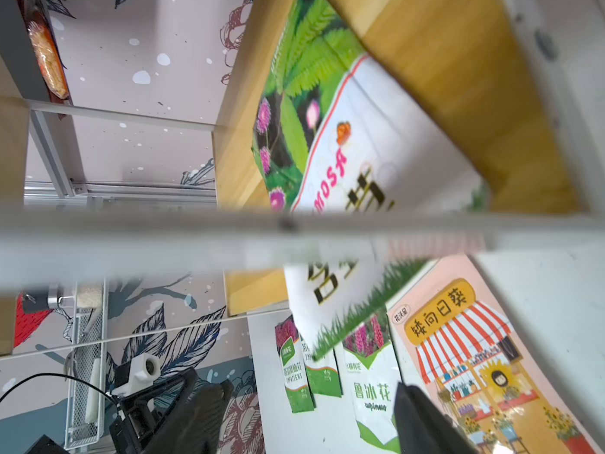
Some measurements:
The distance from the camera to the spot at pixel 415,451 comes out to 7.5cm.
Seen from the camera, the spot at pixel 423,435 lies at a depth of 6.9cm.
Along the camera's viewing axis, the spot at pixel 326,49 is 11.8cm out.
Looking through the camera, the spot at pixel 356,173 is about 10.5cm away.
The estimated distance from the spot at pixel 67,299 to the spot at pixel 415,451 is 75.5cm.
